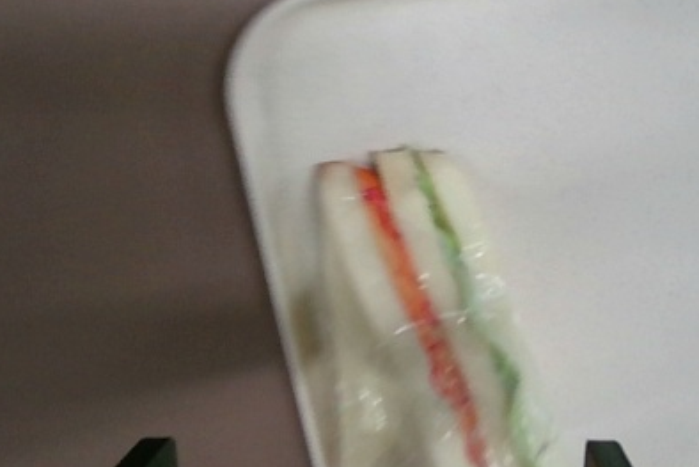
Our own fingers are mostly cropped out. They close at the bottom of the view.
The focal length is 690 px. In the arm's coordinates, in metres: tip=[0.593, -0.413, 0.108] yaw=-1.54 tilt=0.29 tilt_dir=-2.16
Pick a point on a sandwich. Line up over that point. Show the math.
Sandwich: at (442, 396)
Spot straight below the gripper: (342, 295)
Gap right in the picture: about 0.023 m
Gap up in the picture: about -0.013 m
Picture right, in the arm's axes = (cos(yaw), sin(yaw)) = (cos(-1.54), sin(-1.54)) = (0.031, -1.000)
Picture up, in the arm's axes = (-sin(yaw), cos(yaw)) = (1.000, 0.031)
Move = gap right * picture right + gap up * picture up = 0.023 * (0.031, -1.000) + (-0.013) * (1.000, 0.031) = (-0.012, -0.023) m
Target = tip + move = (0.593, -0.413) + (-0.012, -0.023) = (0.581, -0.436) m
Length of the move = sqrt((-0.012)^2 + (-0.023)^2) = 0.026 m
Lined up before moving (within 0.02 m)? 0.026 >= 0.02, so no
